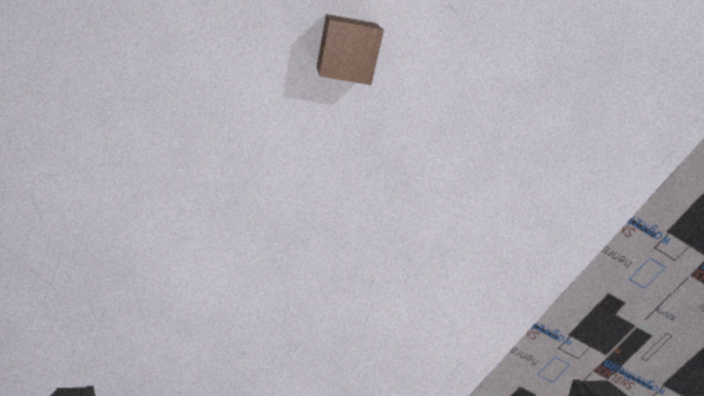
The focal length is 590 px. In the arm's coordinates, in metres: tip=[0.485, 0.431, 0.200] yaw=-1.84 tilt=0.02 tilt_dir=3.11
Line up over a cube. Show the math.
Cube: pixel (349, 49)
Where the gripper would land: (303, 137)
Offset right in the image ≈ 0.019 m
Offset up in the image ≈ 0.046 m
Image right, in the arm's axes = (cos(yaw), sin(yaw)) = (cos(-1.84), sin(-1.84)) = (-0.266, -0.964)
Image up, in the arm's axes = (-sin(yaw), cos(yaw)) = (0.964, -0.266)
Move = offset right × image right + offset up × image up = 0.019 × (-0.266, -0.964) + 0.046 × (0.964, -0.266) = (0.039, -0.031) m
Goal = tip + move = (0.485, 0.431) + (0.039, -0.031) = (0.524, 0.400) m
Distance to move = √(0.039² + (-0.031)²) = 0.050 m
Lined up before the move (within 0.02 m)? 0.050 ≥ 0.02, so no
